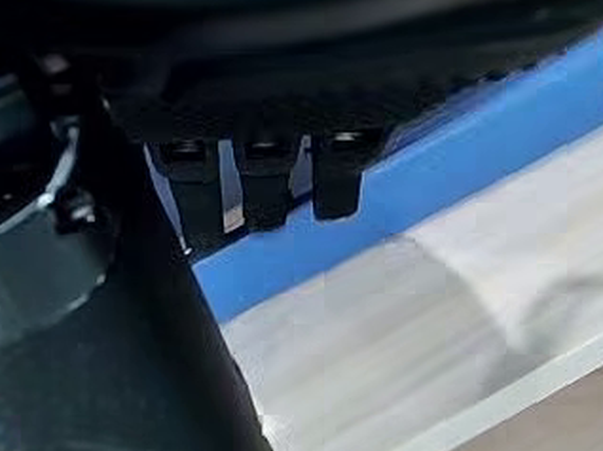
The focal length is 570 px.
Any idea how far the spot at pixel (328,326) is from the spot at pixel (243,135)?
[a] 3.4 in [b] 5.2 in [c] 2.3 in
b
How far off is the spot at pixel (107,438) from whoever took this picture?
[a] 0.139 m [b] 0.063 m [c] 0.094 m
b
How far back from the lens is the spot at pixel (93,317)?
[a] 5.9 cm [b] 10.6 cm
a
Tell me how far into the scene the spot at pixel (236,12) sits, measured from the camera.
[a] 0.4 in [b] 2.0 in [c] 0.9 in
b
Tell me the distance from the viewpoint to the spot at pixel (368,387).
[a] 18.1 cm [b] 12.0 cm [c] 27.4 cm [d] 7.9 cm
a
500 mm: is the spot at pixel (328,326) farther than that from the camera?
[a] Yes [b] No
b
